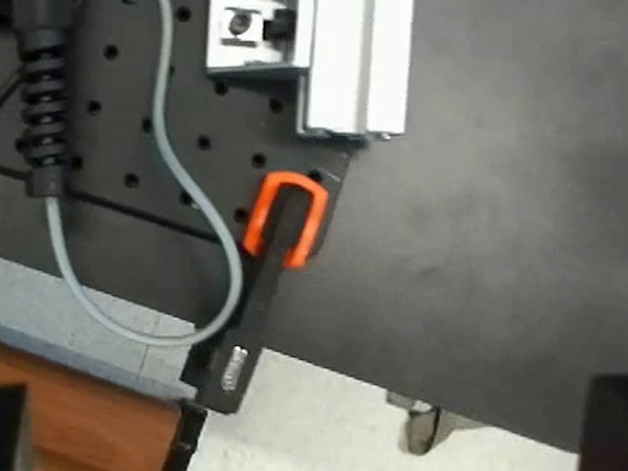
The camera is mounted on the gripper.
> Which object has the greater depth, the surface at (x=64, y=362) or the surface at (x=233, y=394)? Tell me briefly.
The surface at (x=64, y=362) is further.
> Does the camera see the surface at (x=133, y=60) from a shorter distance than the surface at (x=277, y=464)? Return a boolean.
true
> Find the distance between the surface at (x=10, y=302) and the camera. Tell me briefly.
Its depth is about 45.7 inches.
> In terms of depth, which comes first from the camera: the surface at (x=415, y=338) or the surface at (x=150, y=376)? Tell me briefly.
the surface at (x=415, y=338)
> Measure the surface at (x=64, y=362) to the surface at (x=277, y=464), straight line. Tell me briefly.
roughly 11.3 inches
